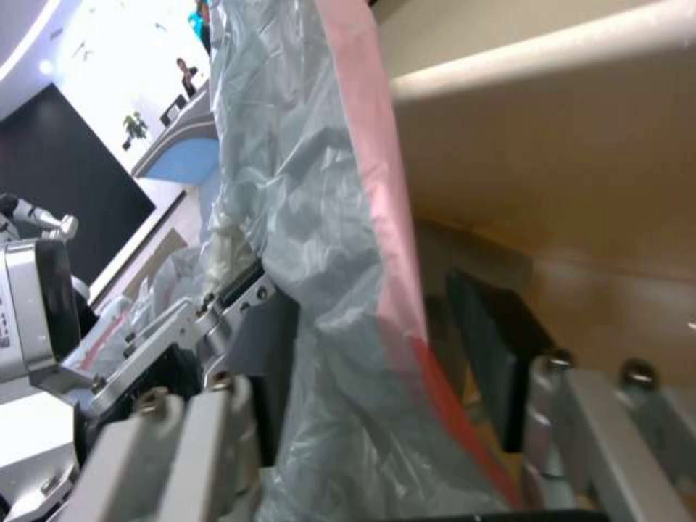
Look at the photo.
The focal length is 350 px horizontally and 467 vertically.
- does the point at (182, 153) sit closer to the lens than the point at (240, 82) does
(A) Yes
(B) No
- B
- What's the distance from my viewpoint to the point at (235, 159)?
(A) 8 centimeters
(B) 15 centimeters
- B
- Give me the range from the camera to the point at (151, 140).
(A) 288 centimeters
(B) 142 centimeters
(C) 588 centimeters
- C
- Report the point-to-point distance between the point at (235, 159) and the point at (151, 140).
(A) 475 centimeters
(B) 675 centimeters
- B
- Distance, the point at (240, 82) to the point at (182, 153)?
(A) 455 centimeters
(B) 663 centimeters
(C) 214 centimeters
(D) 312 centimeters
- B
